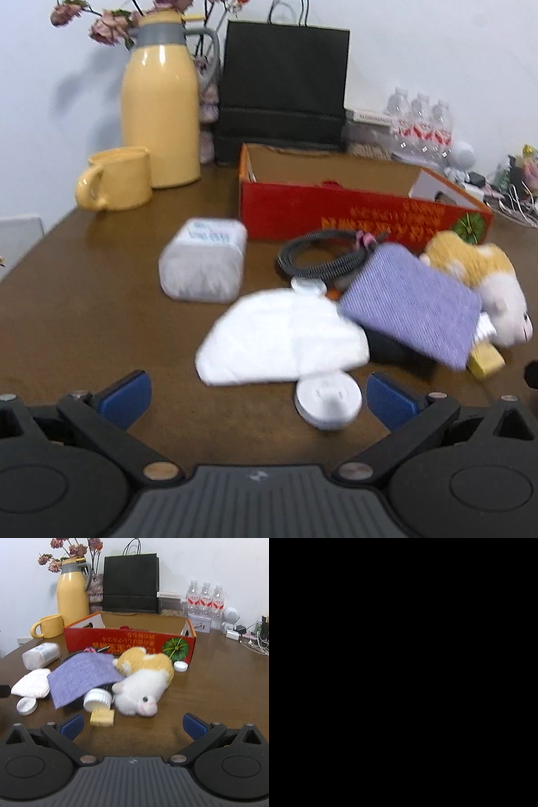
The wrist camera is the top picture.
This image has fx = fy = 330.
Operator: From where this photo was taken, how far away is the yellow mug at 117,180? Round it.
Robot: 16 in.
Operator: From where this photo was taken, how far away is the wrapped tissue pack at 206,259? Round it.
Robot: 10 in.
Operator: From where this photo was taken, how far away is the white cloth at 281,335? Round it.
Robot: 8 in.
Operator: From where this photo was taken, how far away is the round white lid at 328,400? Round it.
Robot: 7 in.
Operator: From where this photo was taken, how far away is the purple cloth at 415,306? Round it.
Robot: 8 in.
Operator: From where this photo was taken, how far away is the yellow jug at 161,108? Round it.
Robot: 18 in.
